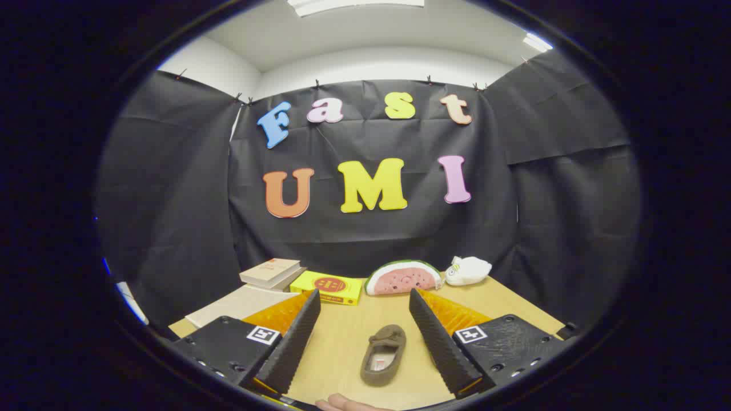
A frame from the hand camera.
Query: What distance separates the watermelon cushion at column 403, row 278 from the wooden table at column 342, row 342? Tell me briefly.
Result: Close to 362 millimetres.
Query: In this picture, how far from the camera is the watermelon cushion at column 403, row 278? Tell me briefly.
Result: Maybe 636 millimetres.
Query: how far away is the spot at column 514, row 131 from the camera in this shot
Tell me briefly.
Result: Somewhere near 831 millimetres.
